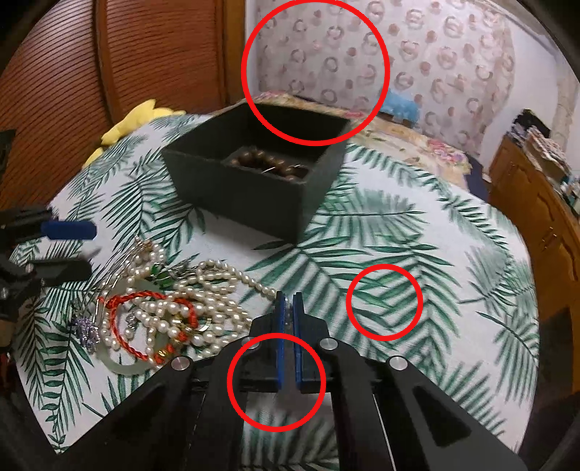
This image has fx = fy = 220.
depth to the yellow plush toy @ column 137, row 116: 19.6 in
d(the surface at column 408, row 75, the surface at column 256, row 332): 81.7 in
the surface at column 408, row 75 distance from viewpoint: 48.6 in
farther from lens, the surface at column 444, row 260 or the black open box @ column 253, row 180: The surface at column 444, row 260
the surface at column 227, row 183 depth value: 5.7 in
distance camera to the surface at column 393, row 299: 5.5 in
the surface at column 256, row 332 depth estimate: 3.5 in
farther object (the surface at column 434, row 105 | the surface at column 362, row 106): The surface at column 362, row 106
